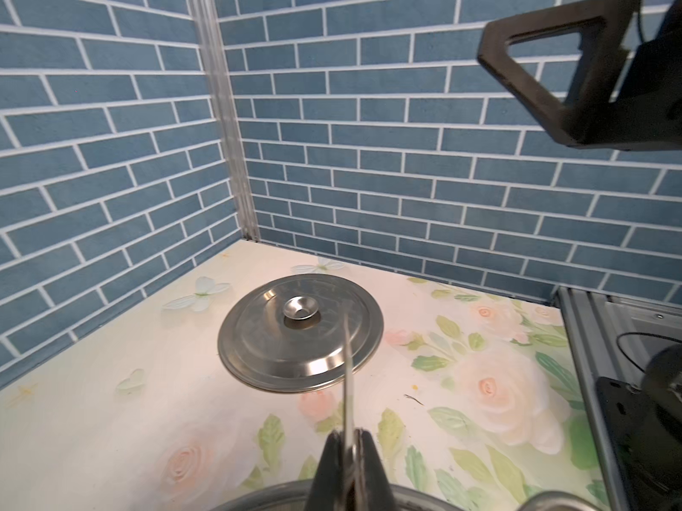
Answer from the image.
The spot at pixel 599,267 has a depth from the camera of 47.7 cm.
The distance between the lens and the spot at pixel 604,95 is 14.7 cm.
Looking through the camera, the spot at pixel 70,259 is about 44.8 cm away.
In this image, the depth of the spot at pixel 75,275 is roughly 45.5 cm.
